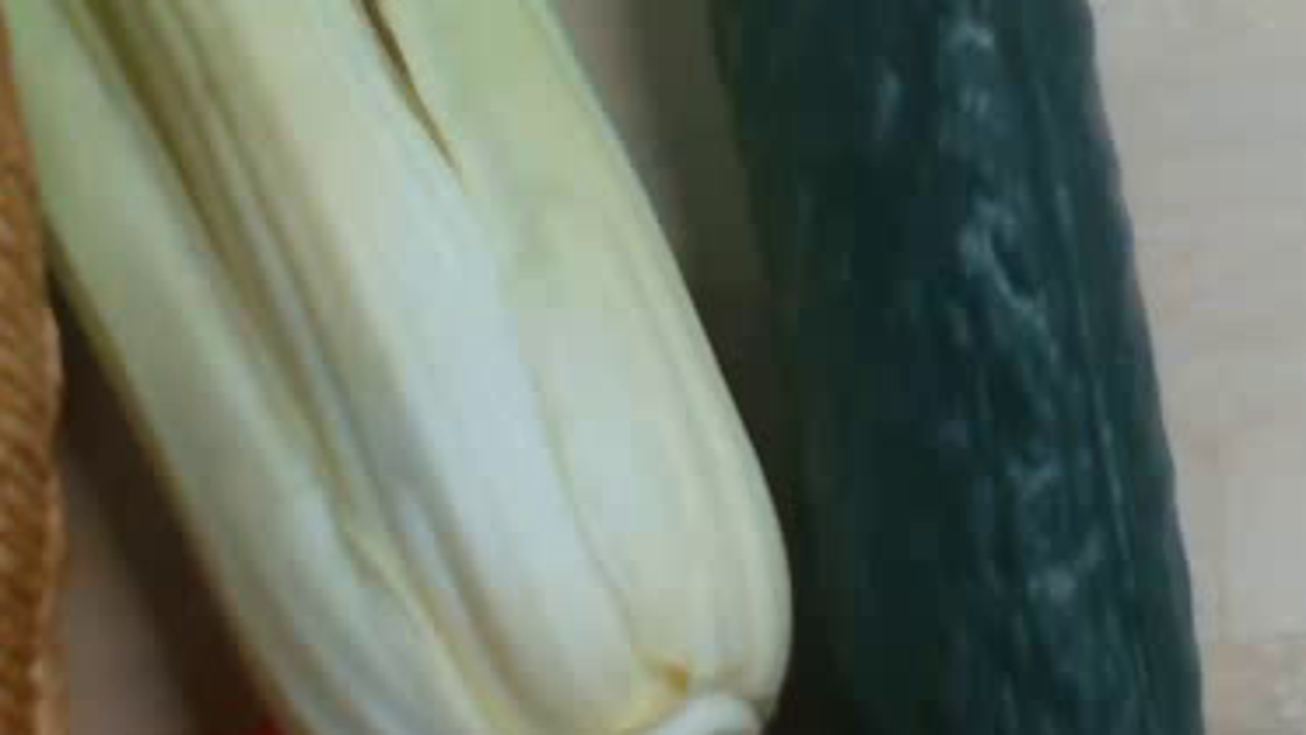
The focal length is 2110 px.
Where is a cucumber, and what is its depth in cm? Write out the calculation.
Location: (901, 19)
Edges: (811, 549), (1169, 485)
Size in pixels = √((1169 - 811)² + (549 - 485)²) = 364 px
Real size ≈ 3.7 cm
Distance = focal length · real size / size in pixels = 2110 · 3.7 / 364 = 21.4 cm
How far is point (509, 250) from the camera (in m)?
0.226
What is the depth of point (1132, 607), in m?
0.210
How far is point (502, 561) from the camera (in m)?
0.216
